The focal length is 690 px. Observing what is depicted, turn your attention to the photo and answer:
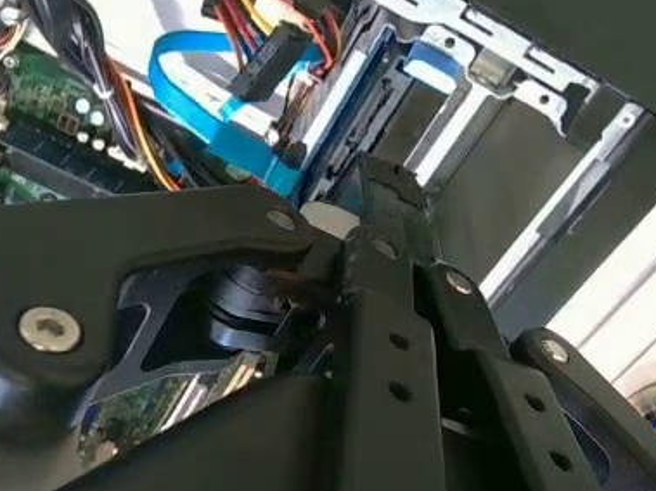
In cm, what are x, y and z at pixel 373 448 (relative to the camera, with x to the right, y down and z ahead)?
(0.5, 2.2, 7.5)

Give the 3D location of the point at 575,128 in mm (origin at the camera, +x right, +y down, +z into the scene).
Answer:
(77, -36, 211)

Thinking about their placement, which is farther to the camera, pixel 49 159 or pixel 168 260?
pixel 49 159

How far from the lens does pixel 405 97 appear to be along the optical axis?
0.732 ft

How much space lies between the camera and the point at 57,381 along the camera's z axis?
7.0 cm

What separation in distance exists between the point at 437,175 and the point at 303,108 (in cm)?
12.9

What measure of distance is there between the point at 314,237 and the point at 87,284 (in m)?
0.046

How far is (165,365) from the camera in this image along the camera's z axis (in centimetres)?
10.9

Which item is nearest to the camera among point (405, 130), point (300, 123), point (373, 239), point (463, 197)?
point (373, 239)

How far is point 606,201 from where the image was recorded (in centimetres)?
21.6

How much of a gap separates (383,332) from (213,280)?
3.2 cm

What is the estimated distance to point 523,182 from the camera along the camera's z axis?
29.5 centimetres

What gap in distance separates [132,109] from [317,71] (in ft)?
0.299

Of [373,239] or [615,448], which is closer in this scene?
[615,448]

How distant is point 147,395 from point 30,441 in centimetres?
43.1

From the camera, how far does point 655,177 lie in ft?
0.691

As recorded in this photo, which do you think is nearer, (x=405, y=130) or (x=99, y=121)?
(x=405, y=130)

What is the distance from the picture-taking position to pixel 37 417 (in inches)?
2.79

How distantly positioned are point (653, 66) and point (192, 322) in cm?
15.5

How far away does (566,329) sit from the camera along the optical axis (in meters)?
0.461

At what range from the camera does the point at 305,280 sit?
0.380ft

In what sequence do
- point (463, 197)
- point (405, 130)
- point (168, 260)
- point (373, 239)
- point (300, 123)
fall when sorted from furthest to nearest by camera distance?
point (463, 197)
point (300, 123)
point (405, 130)
point (373, 239)
point (168, 260)

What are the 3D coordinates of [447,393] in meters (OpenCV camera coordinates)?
(0.020, 0.025, 0.114)
